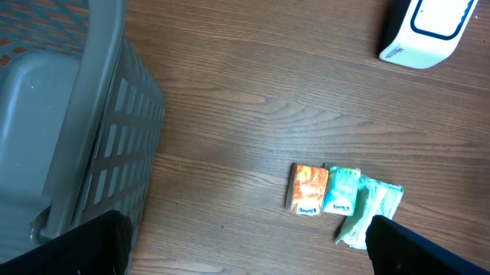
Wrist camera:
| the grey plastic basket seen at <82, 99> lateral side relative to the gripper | Left |
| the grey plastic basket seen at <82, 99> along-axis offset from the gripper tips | 4.1 centimeters |
